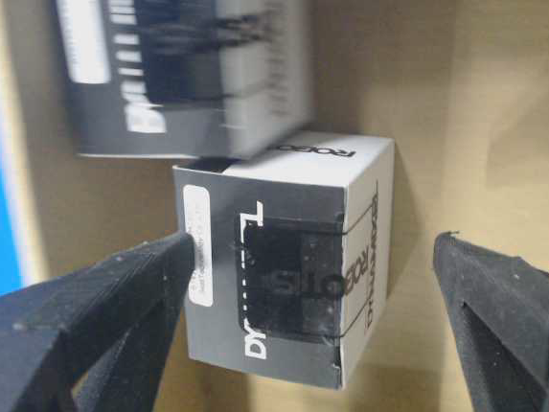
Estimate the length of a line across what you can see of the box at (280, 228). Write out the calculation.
Actual size ≈ 6.6 cm
Opposite edges: (273, 376), (285, 142)
Size in pixels = √((285 - 273)² + (376 - 142)²) = 234 px
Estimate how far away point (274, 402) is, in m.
0.25
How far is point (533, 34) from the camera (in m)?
0.17
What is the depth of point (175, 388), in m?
0.23
